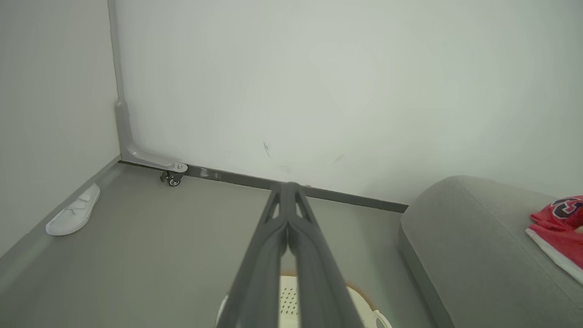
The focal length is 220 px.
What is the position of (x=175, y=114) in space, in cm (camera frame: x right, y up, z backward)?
(-35.7, 13.3, -68.1)

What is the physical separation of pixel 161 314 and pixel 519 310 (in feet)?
2.199

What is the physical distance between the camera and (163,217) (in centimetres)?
62.7

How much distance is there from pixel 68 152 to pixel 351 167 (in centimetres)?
79.8

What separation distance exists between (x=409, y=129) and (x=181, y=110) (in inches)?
28.62

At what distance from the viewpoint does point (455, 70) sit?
24.78 inches

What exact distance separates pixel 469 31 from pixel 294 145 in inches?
22.94

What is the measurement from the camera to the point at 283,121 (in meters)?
0.707

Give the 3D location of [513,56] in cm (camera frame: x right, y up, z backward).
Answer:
(63.9, 29.3, -60.5)

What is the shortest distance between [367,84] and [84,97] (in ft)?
2.374

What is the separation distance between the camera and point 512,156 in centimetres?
79.7

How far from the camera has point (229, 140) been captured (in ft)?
2.415

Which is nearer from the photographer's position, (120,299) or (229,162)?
(120,299)

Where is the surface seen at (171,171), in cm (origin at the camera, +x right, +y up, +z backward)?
(-38.9, -4.7, -71.9)

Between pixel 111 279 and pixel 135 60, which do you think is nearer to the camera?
pixel 111 279

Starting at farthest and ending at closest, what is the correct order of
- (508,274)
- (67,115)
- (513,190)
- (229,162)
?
1. (229,162)
2. (513,190)
3. (67,115)
4. (508,274)

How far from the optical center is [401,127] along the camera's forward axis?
28.67 inches

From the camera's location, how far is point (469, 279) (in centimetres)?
45.8

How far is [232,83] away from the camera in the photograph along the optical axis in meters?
0.639

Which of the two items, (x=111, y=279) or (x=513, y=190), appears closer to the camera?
(x=111, y=279)

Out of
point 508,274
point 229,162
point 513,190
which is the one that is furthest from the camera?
point 229,162

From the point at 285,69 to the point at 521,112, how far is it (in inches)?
30.92

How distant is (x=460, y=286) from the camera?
471mm
